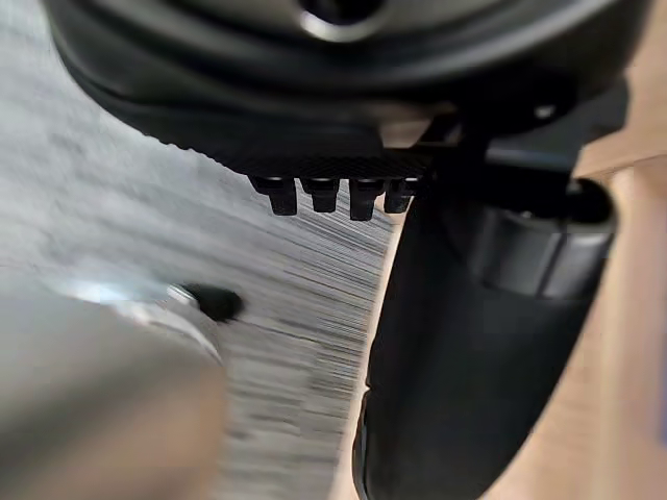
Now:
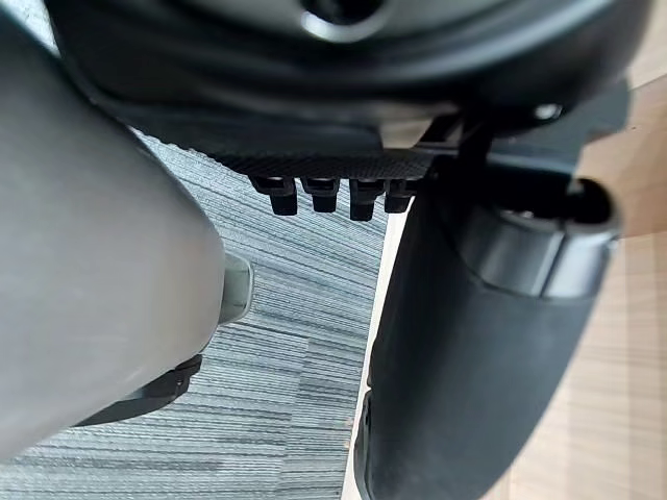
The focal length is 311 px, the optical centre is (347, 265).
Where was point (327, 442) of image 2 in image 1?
[328, 425]
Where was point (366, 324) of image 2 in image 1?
[367, 333]
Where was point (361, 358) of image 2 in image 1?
[361, 360]
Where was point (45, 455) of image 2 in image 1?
hidden
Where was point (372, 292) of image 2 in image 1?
[374, 306]
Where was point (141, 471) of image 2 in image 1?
hidden
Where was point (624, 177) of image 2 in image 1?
hidden
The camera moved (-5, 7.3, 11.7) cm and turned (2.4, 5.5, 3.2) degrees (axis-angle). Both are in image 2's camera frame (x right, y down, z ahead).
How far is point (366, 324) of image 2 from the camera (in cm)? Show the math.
In image 1: (367, 333)
Lens distortion: small
Without the rotation = (367, 333) rotated by (-2.4, -5.5, -3.2) degrees = (341, 346)
Parallax in x = 341 − 366 = -25 px
Pixels from centre = 341 − 347 = -6 px
Depth = (focal length × move right − pixels from centre × move ahead) ÷ parallax = (311 × (-5) − (-6) × 11.7) ÷ (-25) = (-1555 − (-70.2)) ÷ (-25) = -1484.8 ÷ (-25) = 59.4 cm
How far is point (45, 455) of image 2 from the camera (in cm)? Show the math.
In image 1: hidden, so can't triangulate
Depth ≈ 35.0 cm
